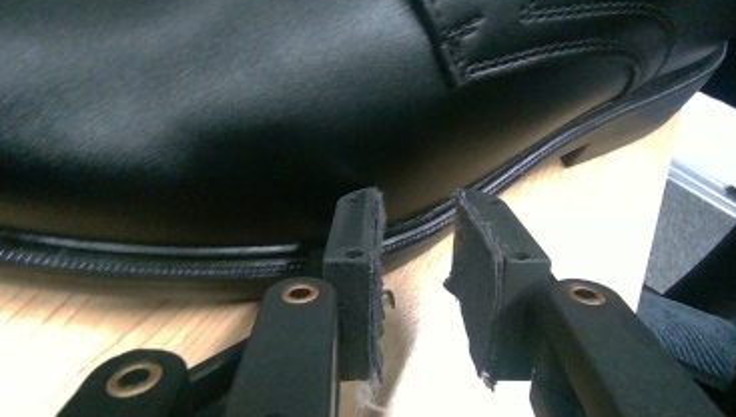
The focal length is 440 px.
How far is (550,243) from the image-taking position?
0.494ft

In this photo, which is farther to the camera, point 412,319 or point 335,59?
point 412,319

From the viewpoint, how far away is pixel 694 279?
13.53 inches

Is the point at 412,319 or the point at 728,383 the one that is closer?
the point at 728,383

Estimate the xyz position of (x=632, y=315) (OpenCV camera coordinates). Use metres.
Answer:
(0.040, 0.016, 0.065)

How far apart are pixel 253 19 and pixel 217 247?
0.054 meters

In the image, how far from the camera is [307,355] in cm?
5.8

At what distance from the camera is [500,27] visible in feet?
0.353

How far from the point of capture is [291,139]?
3.96 inches

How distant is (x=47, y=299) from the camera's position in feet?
0.365

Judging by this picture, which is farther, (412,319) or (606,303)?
(412,319)

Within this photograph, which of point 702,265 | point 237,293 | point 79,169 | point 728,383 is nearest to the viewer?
point 728,383

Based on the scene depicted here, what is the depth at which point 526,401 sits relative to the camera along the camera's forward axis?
4.59 inches

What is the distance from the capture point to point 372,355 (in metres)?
0.080

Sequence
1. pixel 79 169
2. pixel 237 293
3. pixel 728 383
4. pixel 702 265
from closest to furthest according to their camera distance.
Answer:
1. pixel 728 383
2. pixel 79 169
3. pixel 237 293
4. pixel 702 265

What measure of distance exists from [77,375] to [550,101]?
14.3 cm

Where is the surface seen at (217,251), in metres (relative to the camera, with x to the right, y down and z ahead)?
(-0.038, 0.011, 0.109)

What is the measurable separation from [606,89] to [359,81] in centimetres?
8.6

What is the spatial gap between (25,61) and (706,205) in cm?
124.6

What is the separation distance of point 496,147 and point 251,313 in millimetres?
83

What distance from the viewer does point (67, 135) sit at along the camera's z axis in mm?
88

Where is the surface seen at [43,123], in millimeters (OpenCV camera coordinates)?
(-64, -17, 87)

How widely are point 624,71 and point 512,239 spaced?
0.302 ft
